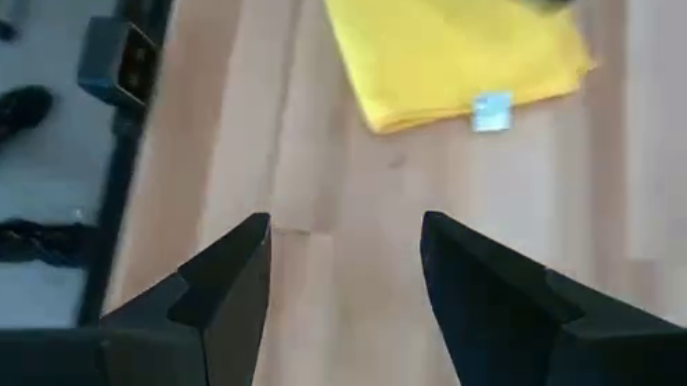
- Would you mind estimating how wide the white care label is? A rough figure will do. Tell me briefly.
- About 25 mm, judging by the image.
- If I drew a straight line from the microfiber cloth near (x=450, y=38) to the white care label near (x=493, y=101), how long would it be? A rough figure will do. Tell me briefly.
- 52 mm or so.
